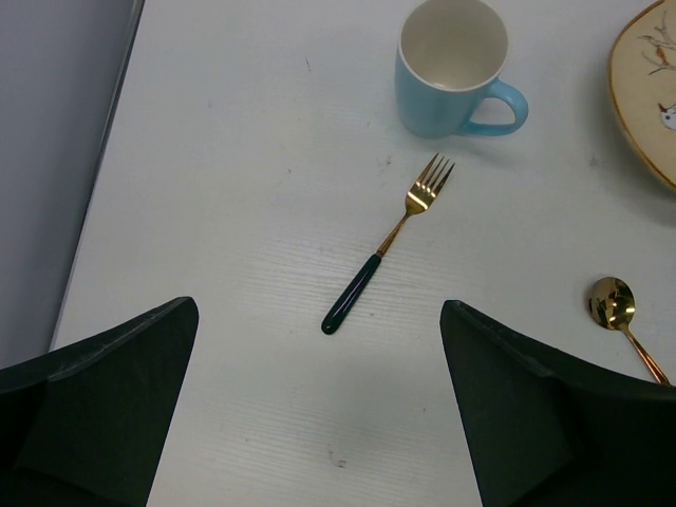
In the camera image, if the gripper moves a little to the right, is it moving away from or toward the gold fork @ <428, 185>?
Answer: toward
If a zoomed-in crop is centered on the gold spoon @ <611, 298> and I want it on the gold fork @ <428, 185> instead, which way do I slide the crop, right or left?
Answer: left
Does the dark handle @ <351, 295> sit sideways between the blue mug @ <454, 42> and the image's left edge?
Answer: yes
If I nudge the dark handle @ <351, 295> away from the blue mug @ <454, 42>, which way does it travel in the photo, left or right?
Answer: left
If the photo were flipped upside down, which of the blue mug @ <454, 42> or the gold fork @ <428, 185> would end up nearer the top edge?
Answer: the gold fork
